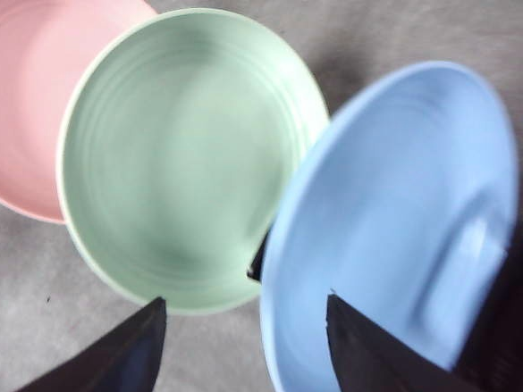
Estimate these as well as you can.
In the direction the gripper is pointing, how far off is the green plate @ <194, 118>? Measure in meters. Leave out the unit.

0.179

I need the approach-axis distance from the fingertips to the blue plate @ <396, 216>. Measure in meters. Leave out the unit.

0.113

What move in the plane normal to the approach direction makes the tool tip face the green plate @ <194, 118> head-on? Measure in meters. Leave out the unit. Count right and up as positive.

-0.035, 0.033

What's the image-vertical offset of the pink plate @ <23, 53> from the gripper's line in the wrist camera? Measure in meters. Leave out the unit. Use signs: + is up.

0.075

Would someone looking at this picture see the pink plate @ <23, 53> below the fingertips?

no

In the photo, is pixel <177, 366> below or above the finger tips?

below

